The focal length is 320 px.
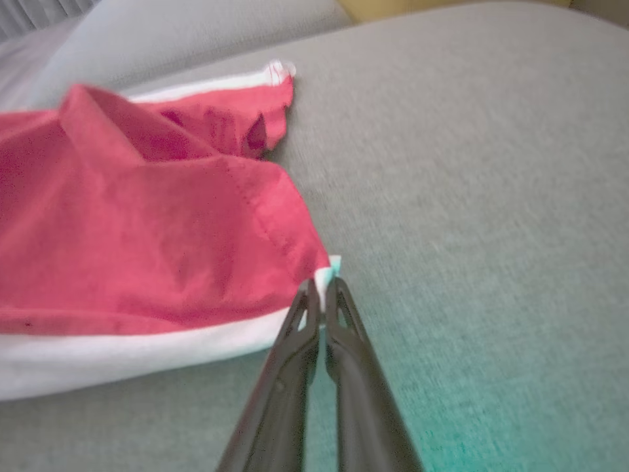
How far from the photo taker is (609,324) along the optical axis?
0.109 meters

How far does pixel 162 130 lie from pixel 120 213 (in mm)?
37

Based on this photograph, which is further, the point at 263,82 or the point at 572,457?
the point at 263,82

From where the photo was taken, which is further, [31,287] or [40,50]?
[40,50]

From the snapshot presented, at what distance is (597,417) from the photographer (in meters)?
0.093

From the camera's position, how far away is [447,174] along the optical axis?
6.40 inches

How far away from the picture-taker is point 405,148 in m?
0.179

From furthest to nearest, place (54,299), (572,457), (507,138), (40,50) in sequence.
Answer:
(40,50) → (507,138) → (54,299) → (572,457)

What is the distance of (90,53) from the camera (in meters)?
0.523

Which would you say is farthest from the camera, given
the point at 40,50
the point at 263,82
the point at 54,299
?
the point at 40,50

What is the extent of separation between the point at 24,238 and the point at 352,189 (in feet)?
0.447

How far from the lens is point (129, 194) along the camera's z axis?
0.360 ft

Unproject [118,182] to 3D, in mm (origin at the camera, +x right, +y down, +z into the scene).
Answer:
(-66, -18, 110)

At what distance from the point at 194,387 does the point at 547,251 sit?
0.486 feet

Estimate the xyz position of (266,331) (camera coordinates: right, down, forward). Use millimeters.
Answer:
(-16, 32, 106)

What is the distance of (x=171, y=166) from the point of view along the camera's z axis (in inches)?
4.45

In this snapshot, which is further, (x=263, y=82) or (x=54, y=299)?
(x=263, y=82)

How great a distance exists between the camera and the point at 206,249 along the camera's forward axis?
4.40 inches

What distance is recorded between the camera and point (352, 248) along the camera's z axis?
0.141m

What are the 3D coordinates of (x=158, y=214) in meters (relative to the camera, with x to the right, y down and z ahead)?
(-0.052, -0.007, 0.110)

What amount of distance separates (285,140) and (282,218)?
0.095m

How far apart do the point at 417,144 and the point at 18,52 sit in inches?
129.88

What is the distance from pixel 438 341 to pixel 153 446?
0.106 meters
